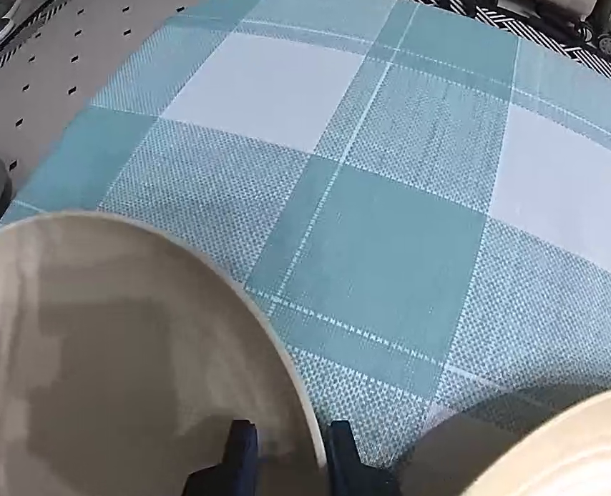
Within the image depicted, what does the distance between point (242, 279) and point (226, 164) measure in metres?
0.050

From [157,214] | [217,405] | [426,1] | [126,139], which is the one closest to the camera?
[217,405]

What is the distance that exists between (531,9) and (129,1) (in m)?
1.093

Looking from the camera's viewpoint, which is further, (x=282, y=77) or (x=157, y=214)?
(x=282, y=77)

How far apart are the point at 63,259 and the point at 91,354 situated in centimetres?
3.6

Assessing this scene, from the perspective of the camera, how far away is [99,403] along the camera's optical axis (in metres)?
0.125

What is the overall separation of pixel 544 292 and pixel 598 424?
0.174ft

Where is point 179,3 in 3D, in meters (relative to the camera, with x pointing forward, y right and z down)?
(1.010, -0.319, -0.668)

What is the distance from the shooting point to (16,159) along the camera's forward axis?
0.790m

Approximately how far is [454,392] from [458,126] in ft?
0.357

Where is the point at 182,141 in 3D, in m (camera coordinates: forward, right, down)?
(0.174, -0.050, -0.046)

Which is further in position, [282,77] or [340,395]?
[282,77]

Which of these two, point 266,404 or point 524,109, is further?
point 524,109

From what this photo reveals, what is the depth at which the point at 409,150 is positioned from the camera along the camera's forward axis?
0.166m

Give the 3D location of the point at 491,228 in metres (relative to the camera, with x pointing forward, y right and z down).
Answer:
(0.149, 0.067, -0.009)

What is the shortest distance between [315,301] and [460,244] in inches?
2.15

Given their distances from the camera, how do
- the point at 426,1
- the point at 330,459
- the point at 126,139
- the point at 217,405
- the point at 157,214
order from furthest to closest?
the point at 426,1 → the point at 126,139 → the point at 157,214 → the point at 217,405 → the point at 330,459

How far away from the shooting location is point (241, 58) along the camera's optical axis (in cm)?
19.8

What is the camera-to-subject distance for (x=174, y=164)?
169 mm

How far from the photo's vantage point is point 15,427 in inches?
4.83

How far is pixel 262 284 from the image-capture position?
142 mm

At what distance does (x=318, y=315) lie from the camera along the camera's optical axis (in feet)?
0.447

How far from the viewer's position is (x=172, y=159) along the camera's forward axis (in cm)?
17.0
